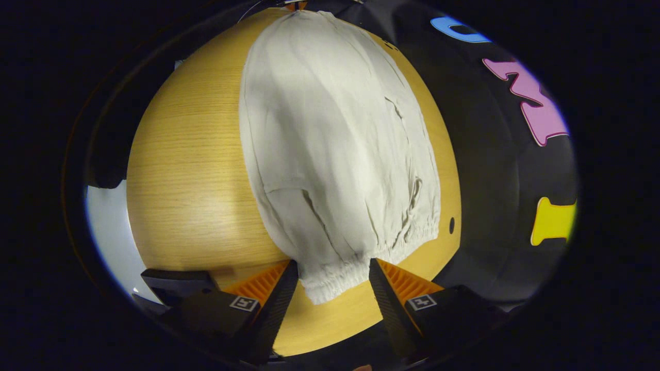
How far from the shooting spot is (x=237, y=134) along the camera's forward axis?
0.122 metres

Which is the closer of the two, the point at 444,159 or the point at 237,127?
the point at 237,127

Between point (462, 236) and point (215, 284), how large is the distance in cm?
78.7

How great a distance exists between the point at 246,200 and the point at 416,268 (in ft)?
1.009

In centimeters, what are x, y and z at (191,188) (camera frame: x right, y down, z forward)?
(-11.1, -0.1, 9.8)

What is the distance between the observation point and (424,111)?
0.358 meters

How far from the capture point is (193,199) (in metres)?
0.098

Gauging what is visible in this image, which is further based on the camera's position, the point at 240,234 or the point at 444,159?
the point at 444,159

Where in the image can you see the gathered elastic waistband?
(340, 273)

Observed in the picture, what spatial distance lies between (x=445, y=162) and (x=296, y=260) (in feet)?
1.546

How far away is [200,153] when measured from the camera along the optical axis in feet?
0.337

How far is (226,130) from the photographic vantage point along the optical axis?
11.6cm

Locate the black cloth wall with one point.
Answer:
(495, 170)

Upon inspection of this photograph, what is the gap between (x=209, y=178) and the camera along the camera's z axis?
107 mm

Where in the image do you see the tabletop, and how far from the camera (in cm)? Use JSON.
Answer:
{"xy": [191, 170], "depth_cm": 9.8}

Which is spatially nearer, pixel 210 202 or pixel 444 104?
pixel 210 202

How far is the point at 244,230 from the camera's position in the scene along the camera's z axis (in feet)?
0.395

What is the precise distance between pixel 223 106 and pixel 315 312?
0.261 meters

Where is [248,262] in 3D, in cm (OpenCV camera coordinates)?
(-7.1, 7.0, 11.7)

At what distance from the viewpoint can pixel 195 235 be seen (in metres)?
0.095
